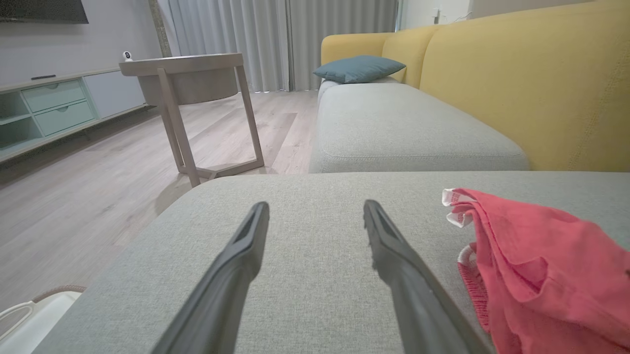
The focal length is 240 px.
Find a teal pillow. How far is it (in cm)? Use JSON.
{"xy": [360, 69], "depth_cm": 154.8}
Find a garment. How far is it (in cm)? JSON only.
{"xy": [545, 278], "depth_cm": 13.7}
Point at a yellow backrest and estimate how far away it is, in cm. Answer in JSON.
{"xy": [528, 68], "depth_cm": 63.6}
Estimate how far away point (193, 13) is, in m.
3.157
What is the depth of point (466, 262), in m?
0.226
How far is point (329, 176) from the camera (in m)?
0.440
